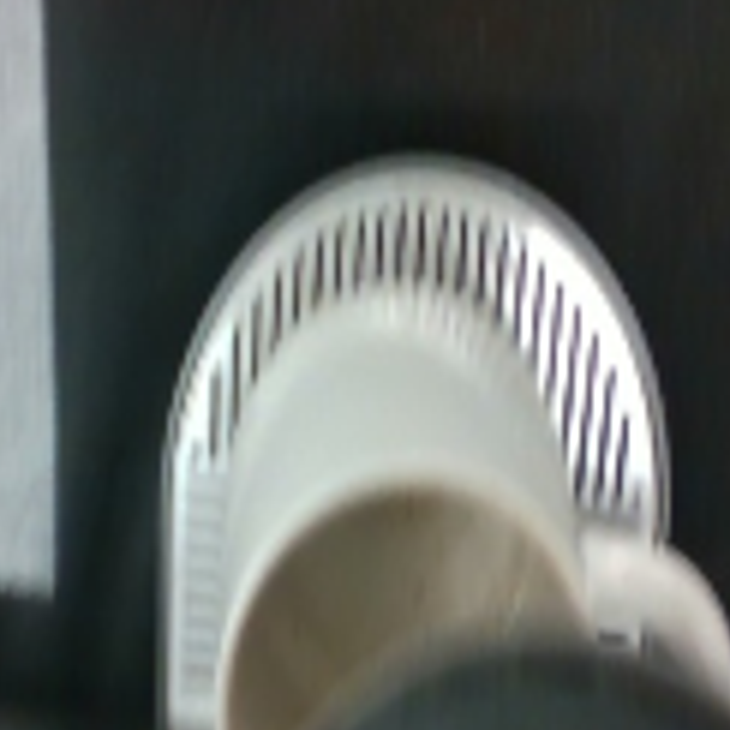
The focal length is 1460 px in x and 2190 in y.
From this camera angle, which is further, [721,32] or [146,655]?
[146,655]

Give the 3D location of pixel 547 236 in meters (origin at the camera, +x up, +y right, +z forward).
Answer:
(0.024, 0.051, 0.417)

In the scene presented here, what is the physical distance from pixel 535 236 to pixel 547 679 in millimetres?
227

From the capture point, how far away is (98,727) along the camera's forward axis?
0.455 meters

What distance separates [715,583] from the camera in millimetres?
468

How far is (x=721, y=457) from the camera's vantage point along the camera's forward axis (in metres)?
0.458

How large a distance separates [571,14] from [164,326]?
0.134 meters

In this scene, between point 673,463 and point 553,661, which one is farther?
point 673,463

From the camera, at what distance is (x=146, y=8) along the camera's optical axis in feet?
1.388

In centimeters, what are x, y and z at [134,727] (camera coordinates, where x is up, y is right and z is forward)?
(-7.6, -7.3, 45.7)

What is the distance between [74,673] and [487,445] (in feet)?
0.567

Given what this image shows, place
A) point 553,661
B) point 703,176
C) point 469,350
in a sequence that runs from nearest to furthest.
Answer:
point 553,661
point 469,350
point 703,176

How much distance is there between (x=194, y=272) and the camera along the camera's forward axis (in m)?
0.441

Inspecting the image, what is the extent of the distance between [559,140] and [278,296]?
8.7 centimetres

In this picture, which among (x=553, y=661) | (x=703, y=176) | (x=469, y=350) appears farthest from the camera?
(x=703, y=176)

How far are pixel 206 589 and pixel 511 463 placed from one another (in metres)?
0.123

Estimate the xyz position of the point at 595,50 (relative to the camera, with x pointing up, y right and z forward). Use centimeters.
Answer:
(5.9, 6.5, 42.9)

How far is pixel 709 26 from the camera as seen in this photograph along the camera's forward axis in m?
0.428

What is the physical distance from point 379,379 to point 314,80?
7.5 centimetres

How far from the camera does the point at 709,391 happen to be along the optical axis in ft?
1.486

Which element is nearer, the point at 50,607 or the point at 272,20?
the point at 272,20

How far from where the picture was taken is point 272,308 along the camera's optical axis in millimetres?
420

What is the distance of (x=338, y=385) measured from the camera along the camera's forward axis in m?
0.390
